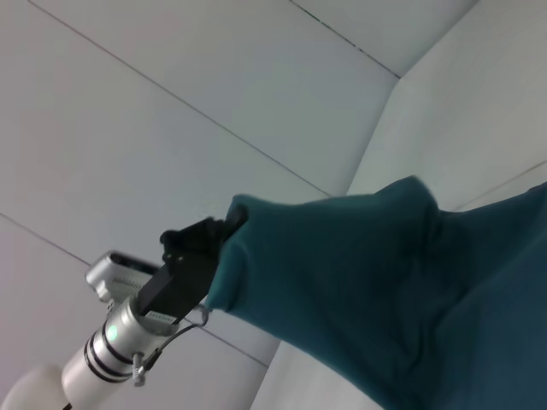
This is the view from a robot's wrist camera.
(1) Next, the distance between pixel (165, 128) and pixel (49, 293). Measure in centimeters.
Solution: 38.6 centimeters
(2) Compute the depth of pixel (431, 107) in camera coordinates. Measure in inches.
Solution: 37.9 inches
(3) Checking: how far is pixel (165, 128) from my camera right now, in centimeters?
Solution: 106.6 centimeters
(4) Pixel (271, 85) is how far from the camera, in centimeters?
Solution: 116.8 centimeters
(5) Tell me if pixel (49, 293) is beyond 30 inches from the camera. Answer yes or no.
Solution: yes
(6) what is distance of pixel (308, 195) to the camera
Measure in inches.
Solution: 45.4 inches
